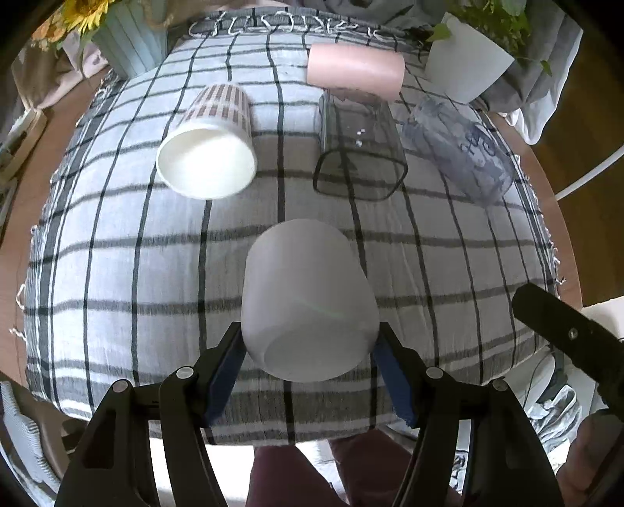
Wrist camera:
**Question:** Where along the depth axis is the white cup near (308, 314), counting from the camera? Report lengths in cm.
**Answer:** 9.0cm

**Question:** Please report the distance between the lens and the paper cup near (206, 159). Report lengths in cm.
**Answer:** 14.6cm

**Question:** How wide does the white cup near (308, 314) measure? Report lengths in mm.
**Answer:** 59mm

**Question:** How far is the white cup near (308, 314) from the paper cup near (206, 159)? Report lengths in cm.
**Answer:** 13.0cm

